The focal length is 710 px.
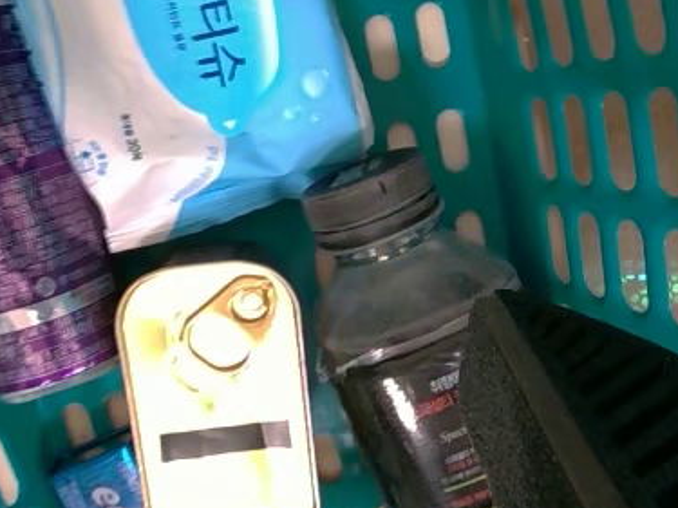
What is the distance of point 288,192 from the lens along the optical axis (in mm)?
236

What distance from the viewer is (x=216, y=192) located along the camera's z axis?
0.222 metres

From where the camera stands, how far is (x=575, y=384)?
0.094m

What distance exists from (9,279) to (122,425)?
0.090 meters

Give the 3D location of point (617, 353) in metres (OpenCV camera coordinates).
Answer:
(0.037, 0.013, 0.100)

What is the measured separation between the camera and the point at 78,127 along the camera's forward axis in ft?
0.659

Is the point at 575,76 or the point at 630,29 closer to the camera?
the point at 630,29

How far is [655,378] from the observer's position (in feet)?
0.315

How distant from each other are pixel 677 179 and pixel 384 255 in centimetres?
7.9

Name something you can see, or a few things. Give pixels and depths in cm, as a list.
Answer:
- tin (219, 451): 22.6 cm

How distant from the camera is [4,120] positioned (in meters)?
0.193

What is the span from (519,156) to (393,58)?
0.183 ft

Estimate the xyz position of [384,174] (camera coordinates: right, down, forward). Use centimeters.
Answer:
(1.3, -2.3, 20.8)

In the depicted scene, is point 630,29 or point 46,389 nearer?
point 630,29

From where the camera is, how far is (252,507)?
9.06 inches

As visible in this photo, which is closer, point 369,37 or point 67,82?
point 67,82

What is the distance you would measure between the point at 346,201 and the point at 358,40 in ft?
0.242

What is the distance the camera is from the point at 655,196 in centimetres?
18.7
